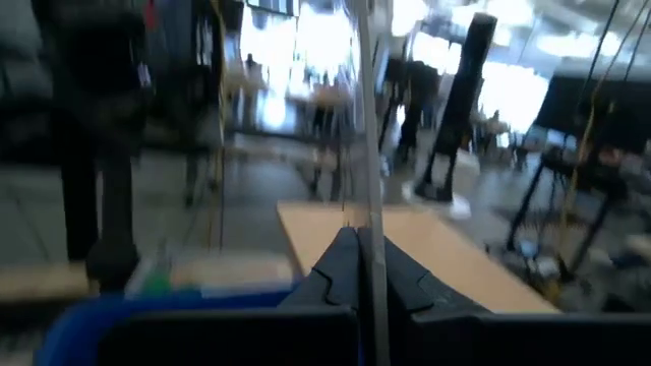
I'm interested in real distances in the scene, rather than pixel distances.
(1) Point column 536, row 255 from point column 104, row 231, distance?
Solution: 258.1 cm.
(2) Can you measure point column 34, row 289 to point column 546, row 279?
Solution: 249.9 cm.
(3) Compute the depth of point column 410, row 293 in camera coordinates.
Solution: 6.4 cm.
